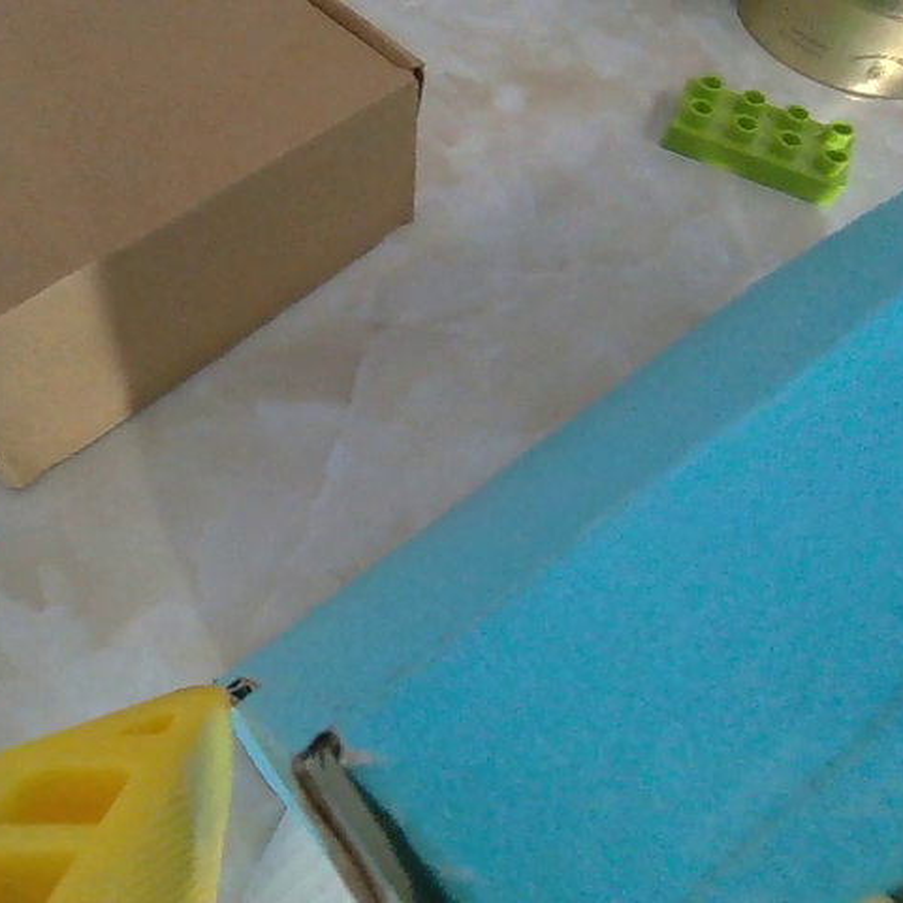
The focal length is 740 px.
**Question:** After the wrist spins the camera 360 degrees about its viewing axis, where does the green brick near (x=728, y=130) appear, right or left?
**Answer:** right

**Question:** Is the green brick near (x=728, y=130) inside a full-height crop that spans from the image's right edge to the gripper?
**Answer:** yes

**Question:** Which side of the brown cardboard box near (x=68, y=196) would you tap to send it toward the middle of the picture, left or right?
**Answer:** left

